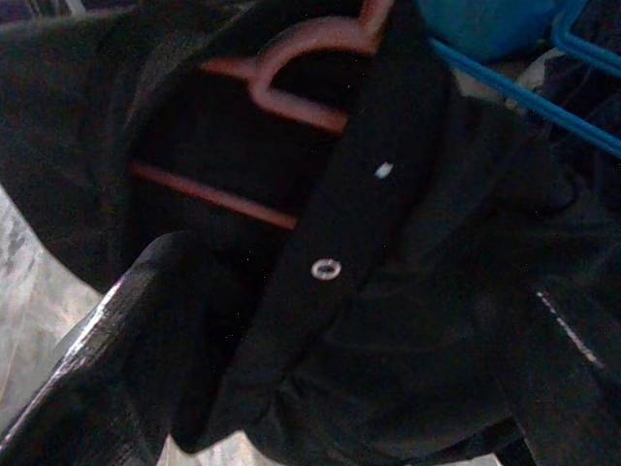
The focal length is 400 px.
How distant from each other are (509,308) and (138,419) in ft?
0.242

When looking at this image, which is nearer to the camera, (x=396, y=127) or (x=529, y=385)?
(x=529, y=385)

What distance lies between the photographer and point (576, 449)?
6.5cm

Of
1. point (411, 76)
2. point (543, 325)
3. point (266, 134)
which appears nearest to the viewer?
point (543, 325)

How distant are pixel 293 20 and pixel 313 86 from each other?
0.019 m

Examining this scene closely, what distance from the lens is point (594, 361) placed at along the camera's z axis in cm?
6.1

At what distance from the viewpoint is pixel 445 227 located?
123mm

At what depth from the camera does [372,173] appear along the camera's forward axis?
0.384 feet

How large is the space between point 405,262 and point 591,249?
5.8cm

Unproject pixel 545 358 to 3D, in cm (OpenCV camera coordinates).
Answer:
(4.2, 2.3, 7.1)

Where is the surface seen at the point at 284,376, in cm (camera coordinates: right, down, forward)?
(-1.4, 7.0, 19.4)

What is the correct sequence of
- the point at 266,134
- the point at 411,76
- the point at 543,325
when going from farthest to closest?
1. the point at 266,134
2. the point at 411,76
3. the point at 543,325

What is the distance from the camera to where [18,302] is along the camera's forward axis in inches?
32.42

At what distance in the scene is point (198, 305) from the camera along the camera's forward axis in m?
0.092

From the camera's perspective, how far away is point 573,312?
7.0 cm

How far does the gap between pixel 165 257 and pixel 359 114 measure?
0.063 metres

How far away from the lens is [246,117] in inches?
5.33

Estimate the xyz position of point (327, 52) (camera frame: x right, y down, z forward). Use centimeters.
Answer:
(0.4, -5.4, 11.8)

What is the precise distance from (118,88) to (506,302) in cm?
12.7

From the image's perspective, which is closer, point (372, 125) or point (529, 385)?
point (529, 385)

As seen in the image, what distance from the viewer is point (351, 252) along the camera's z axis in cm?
13.5

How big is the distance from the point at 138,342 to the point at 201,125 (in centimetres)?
9.4

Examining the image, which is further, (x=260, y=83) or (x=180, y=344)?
(x=260, y=83)
